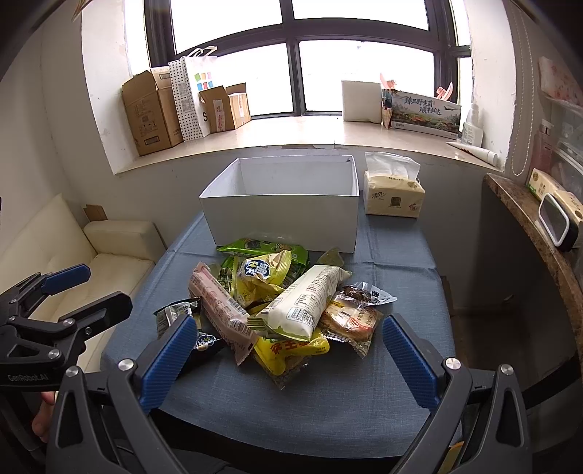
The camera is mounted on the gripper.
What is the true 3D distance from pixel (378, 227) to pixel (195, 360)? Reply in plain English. roughly 42.7 cm
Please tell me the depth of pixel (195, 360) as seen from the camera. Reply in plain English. Somewhere near 26.6 cm.
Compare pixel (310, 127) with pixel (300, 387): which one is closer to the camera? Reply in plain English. Pixel (300, 387).
